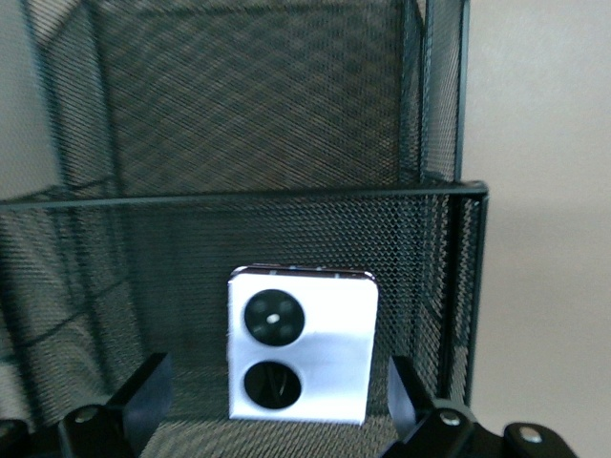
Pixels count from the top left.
| estimated 3D distance, the surface at (472,264) to the lilac phone at (303,345) (centimetres) | 9.4 |
| estimated 3D distance, the surface at (116,325) to the surface at (271,155) (centimetres) | 18.9 |
| the surface at (426,372) to the surface at (253,229) dist (centimetres) | 17.5 |
| distance from camera to the lilac phone at (303,345) (centimetres) | 19.3 |
| depth to the surface at (472,264) (centimetres) | 17.8 |
| camera depth of the surface at (253,229) (centimetres) | 32.1 |
| straight-line distance the surface at (567,194) to the surface at (426,364) (centimetres) | 20.3 |
| the surface at (271,155) camera depth (centimetres) | 30.6 |
